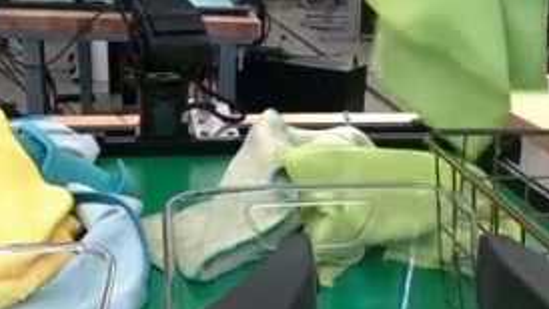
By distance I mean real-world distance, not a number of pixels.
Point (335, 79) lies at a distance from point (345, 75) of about 0.044 m.
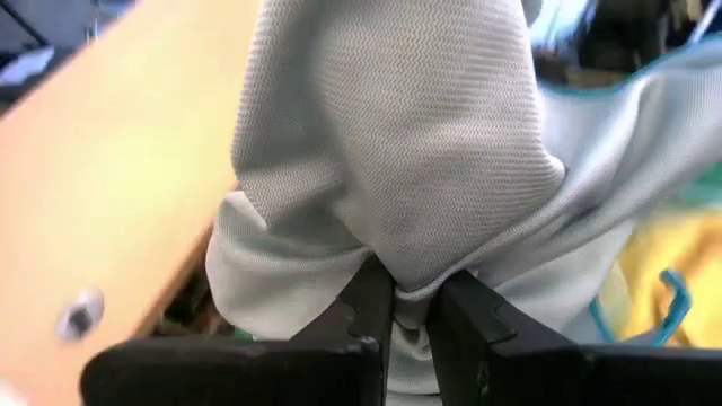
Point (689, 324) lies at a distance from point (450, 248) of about 0.348 m.
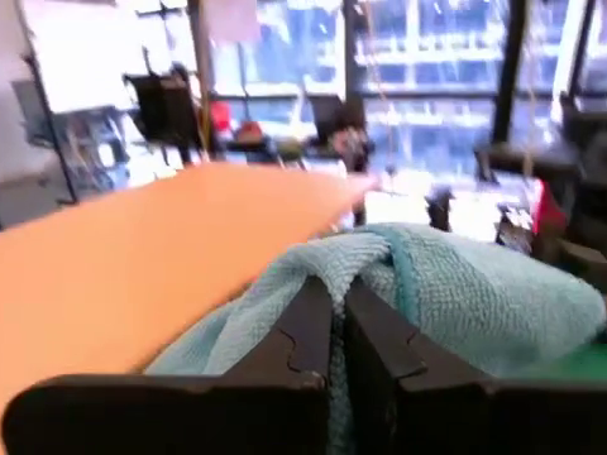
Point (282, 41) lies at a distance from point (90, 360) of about 3.495 m.
